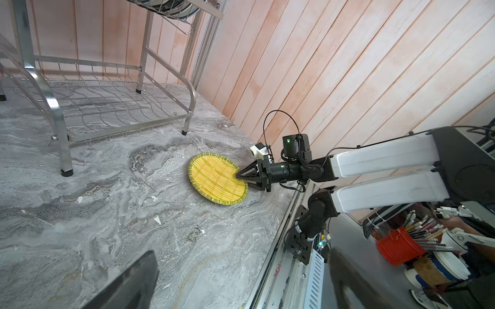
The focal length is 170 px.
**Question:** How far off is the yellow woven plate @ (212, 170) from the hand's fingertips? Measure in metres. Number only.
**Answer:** 0.415

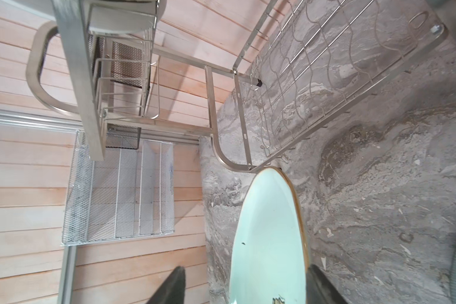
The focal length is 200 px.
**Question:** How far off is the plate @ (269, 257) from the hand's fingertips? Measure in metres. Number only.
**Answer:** 0.108

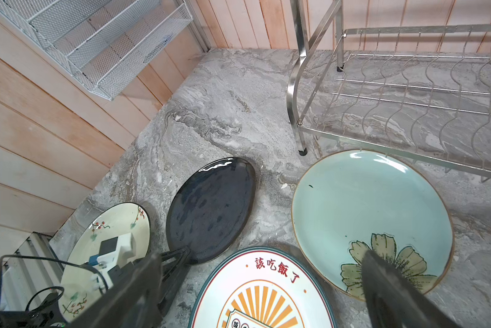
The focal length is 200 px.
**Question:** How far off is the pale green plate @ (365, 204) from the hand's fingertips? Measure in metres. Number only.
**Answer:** 0.270

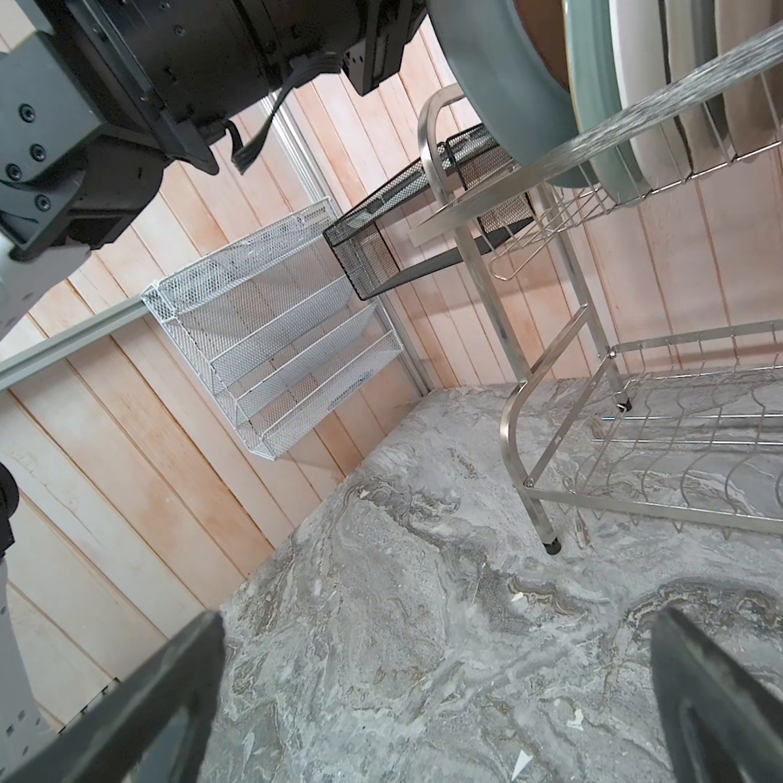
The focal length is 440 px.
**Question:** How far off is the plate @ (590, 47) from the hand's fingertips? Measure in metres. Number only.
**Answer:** 0.265

